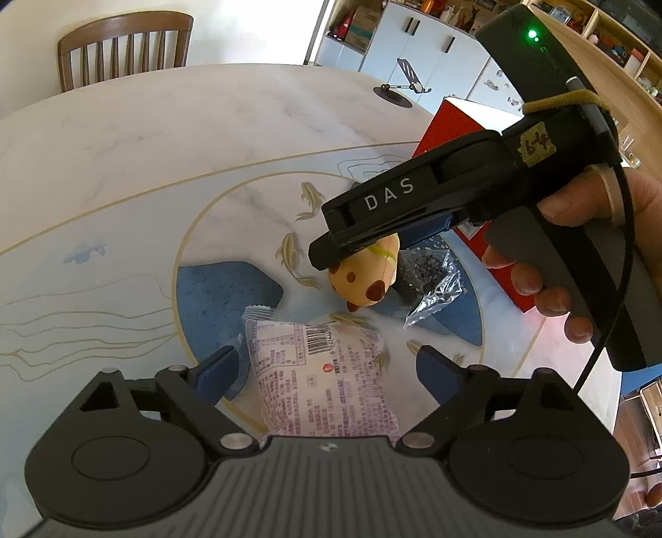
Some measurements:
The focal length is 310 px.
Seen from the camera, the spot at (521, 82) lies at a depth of 9.2 centimeters.
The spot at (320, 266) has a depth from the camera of 18.3 centimeters.
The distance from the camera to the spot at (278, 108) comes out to 34.9 centimeters.
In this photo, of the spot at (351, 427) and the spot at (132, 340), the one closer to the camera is the spot at (351, 427).
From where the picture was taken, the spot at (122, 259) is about 17.5 centimeters away.
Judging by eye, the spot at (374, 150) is 35.2 centimeters from the camera.
